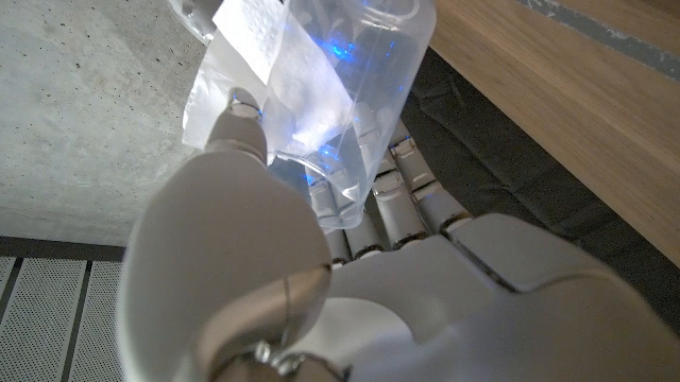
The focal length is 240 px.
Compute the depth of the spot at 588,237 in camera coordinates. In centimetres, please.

About 35.2 cm from the camera.

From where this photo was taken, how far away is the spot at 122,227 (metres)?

The spot at 122,227 sits about 1.129 m away.

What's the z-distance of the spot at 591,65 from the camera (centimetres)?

Roughly 22.1 cm.

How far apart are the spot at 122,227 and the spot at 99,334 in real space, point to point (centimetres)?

I get 42.0 cm.

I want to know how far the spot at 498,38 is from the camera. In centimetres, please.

About 32.1 cm from the camera.

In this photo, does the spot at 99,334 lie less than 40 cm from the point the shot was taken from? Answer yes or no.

no

